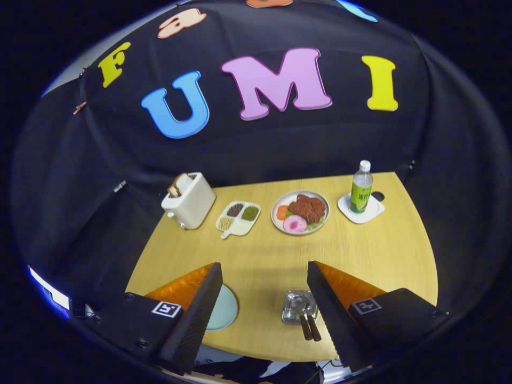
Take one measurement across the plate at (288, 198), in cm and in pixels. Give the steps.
Physical size ≈ 20.1 cm
Edges: (271, 212), (329, 212)
Size in pixels = 329 − 271 = 58 px
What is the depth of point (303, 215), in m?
0.553
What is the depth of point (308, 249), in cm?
48.2
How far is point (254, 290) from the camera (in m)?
0.418
